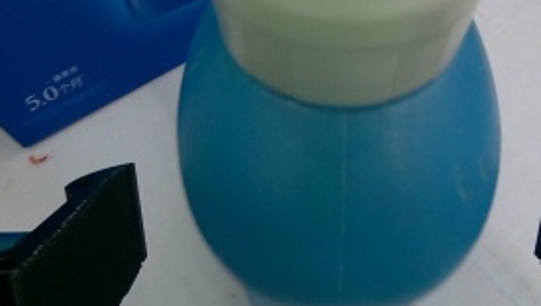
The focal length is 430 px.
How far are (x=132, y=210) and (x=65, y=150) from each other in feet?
0.621

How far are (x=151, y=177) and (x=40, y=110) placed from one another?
0.072m

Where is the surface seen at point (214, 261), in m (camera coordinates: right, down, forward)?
(-0.028, 0.055, 0.219)

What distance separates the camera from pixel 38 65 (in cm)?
22.4

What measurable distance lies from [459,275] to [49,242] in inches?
7.60

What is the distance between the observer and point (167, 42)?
26.1 centimetres

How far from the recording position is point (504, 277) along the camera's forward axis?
0.664 ft

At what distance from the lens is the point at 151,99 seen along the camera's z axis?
10.71 inches

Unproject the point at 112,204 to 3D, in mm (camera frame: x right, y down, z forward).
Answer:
(-31, 10, 86)

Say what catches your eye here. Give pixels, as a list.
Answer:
- blue bottle (340, 181)

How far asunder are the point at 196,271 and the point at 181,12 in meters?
0.147

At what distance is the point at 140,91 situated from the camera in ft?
0.906

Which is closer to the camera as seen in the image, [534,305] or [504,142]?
[534,305]

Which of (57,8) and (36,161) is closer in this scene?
(57,8)

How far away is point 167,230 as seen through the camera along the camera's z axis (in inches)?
9.01

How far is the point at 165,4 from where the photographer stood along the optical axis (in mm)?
241

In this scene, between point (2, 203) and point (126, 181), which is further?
point (2, 203)

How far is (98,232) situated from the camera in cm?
8.1
